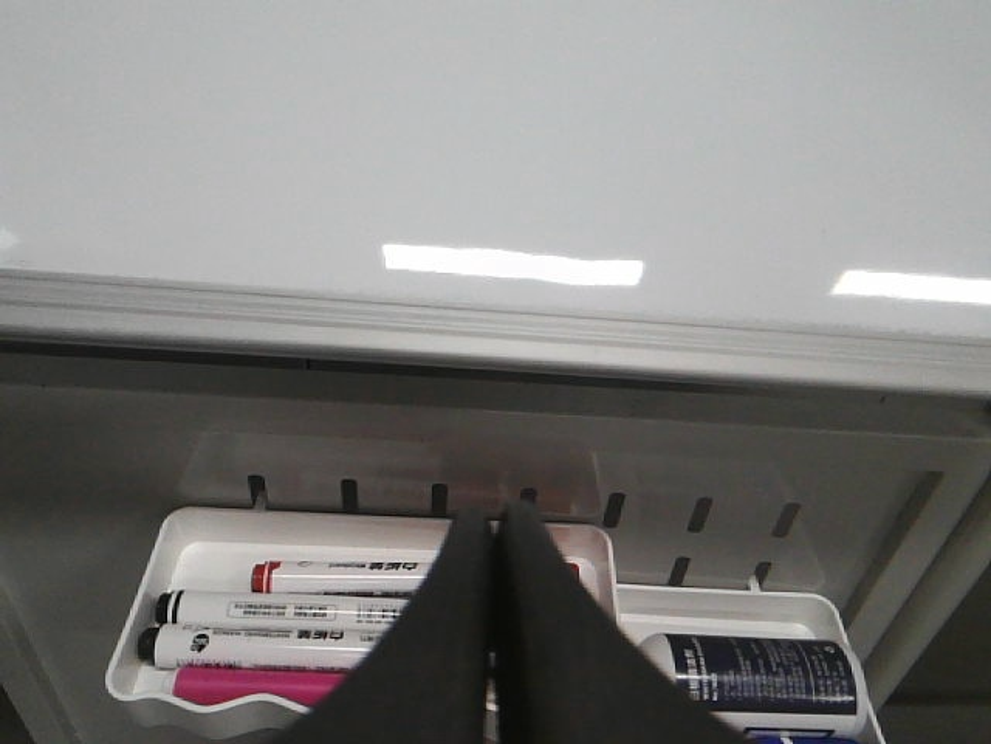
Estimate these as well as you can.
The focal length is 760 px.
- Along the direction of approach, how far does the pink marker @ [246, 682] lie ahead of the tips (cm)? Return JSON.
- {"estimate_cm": 13.5}
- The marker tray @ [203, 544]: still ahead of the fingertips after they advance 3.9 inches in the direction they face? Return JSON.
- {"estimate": true}
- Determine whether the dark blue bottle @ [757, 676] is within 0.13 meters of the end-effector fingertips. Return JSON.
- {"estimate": false}
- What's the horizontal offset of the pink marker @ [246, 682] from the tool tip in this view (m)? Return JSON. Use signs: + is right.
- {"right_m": -0.097}
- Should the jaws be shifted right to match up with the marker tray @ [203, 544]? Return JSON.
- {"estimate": false}
